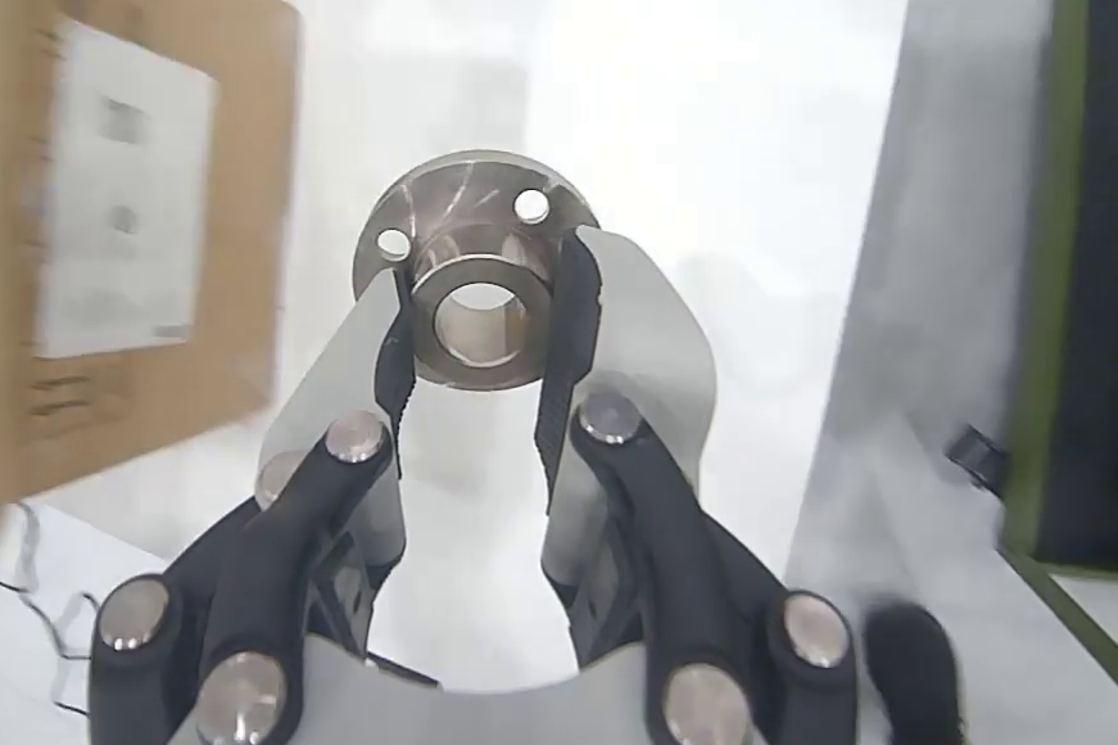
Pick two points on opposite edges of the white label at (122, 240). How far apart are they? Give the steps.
True span ≈ 12.9 cm
Edges: (114, 350), (137, 45)
Apparent span = sqrt((137 - 114)^2 + (350 - 45)^2) = 306 px
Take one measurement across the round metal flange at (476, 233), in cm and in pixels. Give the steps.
True span ≈ 5.5 cm
Edges: (423, 378), (506, 152)
Apparent span = sqrt((506 - 423)^2 + (378 - 152)^2) = 241 px
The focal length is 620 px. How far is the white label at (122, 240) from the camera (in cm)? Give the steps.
Depth = focal length * true span / apparent span = 620 * 12.9 / 306 = 26.1 cm
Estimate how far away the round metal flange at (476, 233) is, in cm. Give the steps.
Depth = focal length * true span / apparent span = 620 * 5.5 / 241 = 14.1 cm
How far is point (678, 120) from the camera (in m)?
0.28
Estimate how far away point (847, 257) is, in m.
0.26
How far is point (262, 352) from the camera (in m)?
0.36
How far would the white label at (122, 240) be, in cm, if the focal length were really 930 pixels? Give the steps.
Depth = focal length * true span / apparent span = 930 * 12.9 / 306 = 39.2 cm
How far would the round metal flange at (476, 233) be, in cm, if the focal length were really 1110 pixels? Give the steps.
Depth = focal length * true span / apparent span = 1110 * 5.5 / 241 = 25.3 cm
